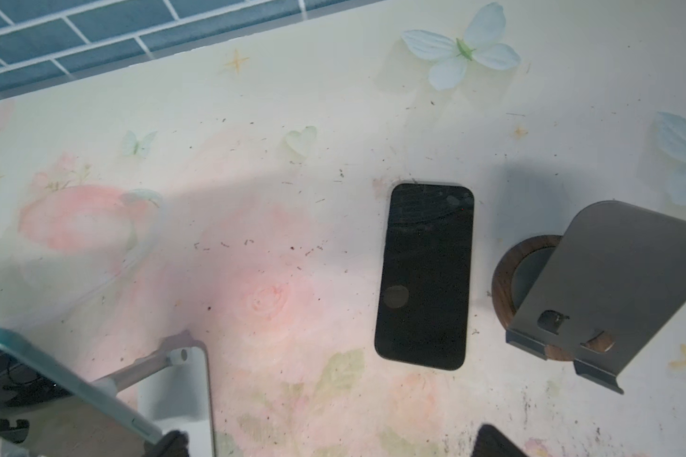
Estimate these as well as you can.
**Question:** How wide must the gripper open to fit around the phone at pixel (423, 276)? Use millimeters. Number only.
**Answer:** 72

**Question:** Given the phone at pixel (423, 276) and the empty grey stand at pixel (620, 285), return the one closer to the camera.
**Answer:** empty grey stand

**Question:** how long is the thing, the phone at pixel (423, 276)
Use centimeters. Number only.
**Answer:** 14.8

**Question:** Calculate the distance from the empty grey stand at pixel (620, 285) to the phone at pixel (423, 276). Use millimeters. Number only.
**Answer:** 123

